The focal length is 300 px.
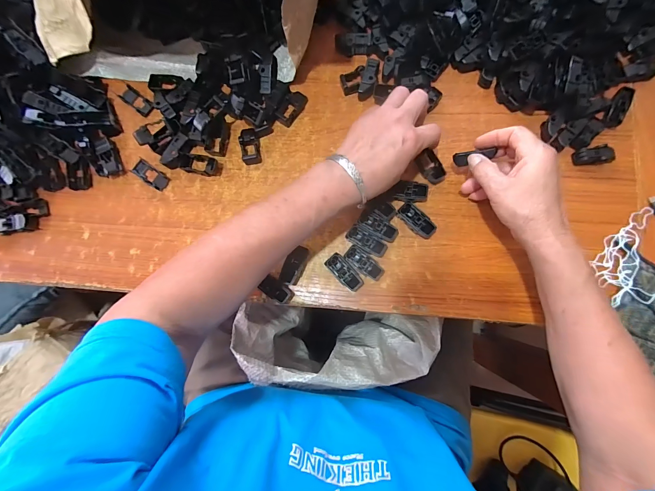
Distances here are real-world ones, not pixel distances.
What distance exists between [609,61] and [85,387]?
618 millimetres

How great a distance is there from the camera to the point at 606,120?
36.6cm

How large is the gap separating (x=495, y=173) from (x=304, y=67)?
0.959ft

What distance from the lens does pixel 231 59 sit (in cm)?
37.4

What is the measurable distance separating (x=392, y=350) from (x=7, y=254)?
55.9 centimetres

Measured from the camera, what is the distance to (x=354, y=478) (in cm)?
24.9

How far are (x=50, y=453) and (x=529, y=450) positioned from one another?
79.5 centimetres

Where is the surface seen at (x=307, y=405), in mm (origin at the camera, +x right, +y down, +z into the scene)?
(-21, 170, 315)

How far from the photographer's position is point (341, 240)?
0.39 m

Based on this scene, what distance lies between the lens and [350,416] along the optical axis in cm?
31.5

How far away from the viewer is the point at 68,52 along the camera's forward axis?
0.41m

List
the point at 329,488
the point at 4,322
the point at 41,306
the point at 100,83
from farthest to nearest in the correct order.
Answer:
1. the point at 41,306
2. the point at 4,322
3. the point at 100,83
4. the point at 329,488

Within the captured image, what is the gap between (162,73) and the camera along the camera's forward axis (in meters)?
0.43

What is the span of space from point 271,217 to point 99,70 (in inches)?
15.43

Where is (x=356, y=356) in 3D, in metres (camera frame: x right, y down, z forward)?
(0.041, 0.158, 0.418)

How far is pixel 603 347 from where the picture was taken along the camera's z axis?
254mm

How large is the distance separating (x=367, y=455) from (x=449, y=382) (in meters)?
0.23

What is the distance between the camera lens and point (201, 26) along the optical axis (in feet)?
1.40

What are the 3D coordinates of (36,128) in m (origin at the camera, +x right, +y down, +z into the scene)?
(-0.382, -0.153, 0.403)

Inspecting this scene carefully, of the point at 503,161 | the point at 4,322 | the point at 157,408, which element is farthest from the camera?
the point at 4,322

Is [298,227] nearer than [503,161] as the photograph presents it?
Yes

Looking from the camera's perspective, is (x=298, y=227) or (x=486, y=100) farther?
(x=486, y=100)

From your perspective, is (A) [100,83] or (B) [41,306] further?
(B) [41,306]
